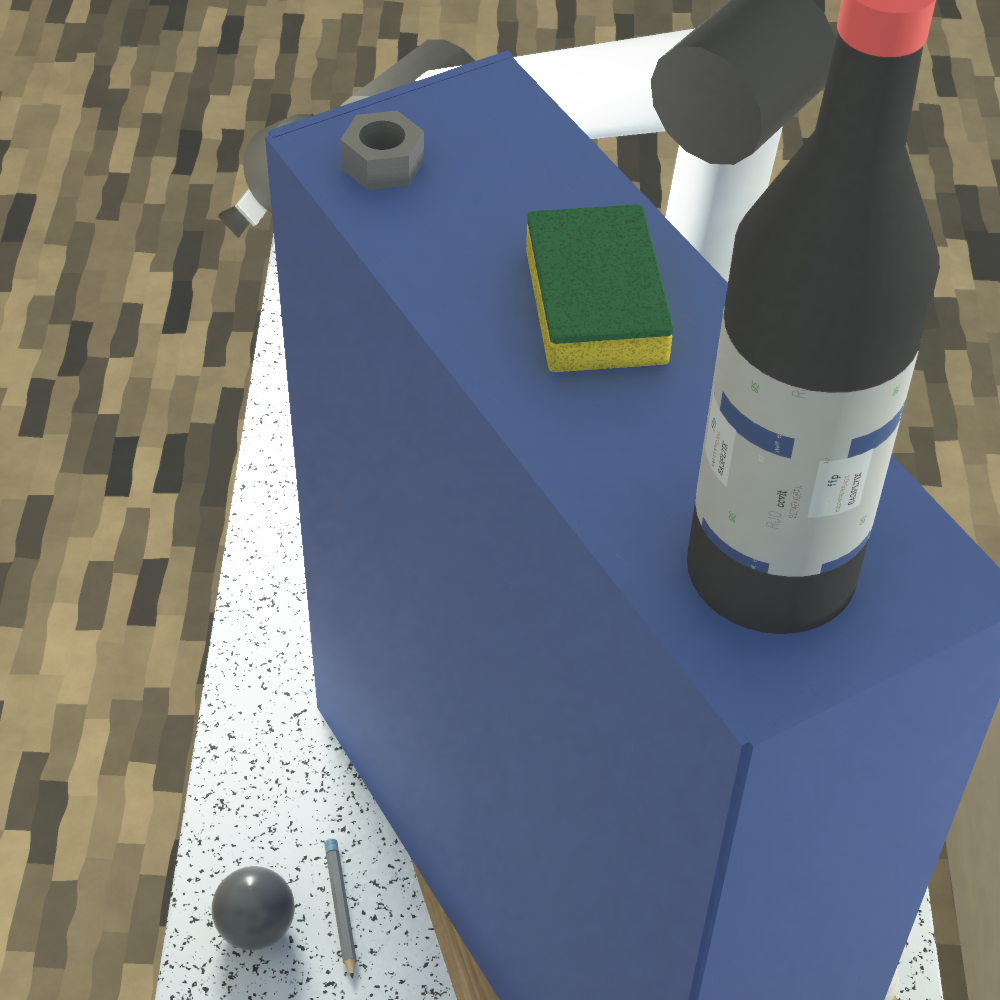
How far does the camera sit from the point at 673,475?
0.882 meters

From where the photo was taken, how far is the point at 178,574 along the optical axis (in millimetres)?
2702

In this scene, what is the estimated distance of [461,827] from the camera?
1216mm

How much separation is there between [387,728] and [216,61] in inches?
95.71

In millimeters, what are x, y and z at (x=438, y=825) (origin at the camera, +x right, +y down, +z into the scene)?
(-41, 216, 1265)

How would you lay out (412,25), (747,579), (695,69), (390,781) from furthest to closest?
(412,25), (390,781), (695,69), (747,579)

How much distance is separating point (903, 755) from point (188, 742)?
1.758 meters

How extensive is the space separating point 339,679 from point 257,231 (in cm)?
193.6

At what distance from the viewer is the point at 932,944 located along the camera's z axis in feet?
4.369

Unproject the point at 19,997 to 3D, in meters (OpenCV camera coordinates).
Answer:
(-0.574, 0.594, 2.279)

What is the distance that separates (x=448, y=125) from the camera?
1.046 meters

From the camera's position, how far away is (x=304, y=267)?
1063 millimetres

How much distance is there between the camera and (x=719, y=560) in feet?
2.648

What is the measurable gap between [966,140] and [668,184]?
552 millimetres

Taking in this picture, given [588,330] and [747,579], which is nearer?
[747,579]

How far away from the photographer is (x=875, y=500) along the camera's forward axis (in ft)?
2.567

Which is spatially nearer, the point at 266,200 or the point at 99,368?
the point at 266,200
